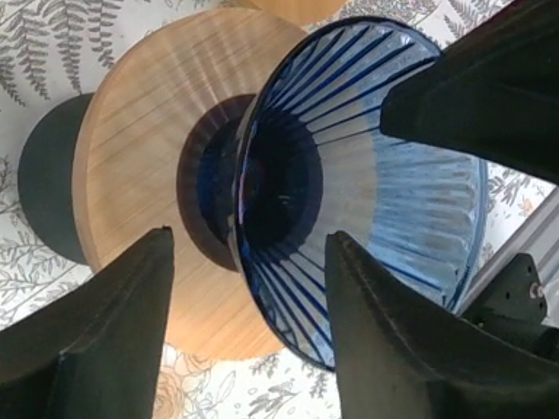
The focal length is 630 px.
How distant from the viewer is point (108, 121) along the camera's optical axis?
18.0cm

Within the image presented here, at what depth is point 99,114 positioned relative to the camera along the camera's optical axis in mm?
179

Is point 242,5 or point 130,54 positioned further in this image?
point 242,5

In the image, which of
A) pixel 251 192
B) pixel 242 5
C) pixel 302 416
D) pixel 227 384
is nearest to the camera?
pixel 251 192

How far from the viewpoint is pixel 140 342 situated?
0.104 m

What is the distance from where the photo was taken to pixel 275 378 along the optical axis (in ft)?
1.347

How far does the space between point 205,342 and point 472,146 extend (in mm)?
104

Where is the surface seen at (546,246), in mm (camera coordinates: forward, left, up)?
(607, -254, -34)

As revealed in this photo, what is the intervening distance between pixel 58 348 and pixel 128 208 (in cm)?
11.0

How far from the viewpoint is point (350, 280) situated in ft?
0.372

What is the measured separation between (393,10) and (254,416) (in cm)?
30.4

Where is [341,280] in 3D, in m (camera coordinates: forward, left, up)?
(0.121, -0.012, -0.013)

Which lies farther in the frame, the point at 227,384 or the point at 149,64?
the point at 227,384

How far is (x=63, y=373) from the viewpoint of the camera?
0.224ft

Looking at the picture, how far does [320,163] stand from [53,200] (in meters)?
0.144

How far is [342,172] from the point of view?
210mm

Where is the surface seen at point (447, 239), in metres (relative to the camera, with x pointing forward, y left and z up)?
(0.197, -0.052, -0.009)

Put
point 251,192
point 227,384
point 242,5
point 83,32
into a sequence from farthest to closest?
point 227,384 → point 242,5 → point 83,32 → point 251,192

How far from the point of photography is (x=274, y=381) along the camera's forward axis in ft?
1.344

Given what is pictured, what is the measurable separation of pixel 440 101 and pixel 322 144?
1.67 inches

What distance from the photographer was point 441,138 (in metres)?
0.189

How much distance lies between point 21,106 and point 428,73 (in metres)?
0.209

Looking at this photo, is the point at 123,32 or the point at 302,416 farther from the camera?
the point at 302,416
